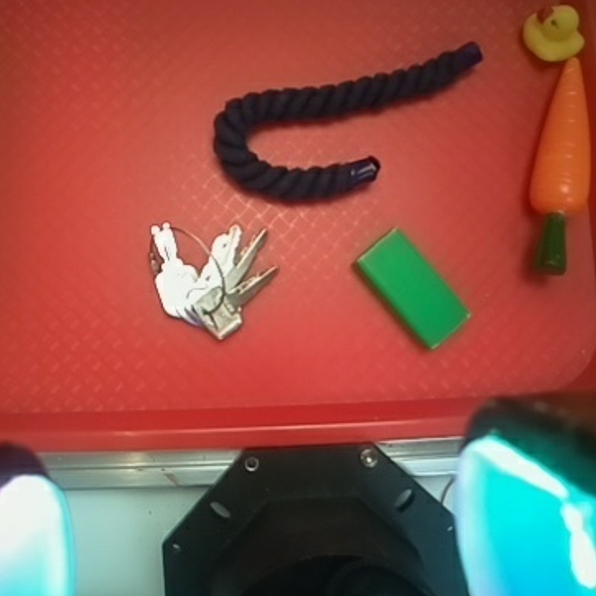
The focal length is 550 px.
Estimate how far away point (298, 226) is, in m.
0.299
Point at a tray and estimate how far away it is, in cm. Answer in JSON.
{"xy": [66, 381], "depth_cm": 28.7}
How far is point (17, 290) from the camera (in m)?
0.291
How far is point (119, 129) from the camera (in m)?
0.301
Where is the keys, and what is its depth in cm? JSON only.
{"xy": [209, 282], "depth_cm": 29.2}
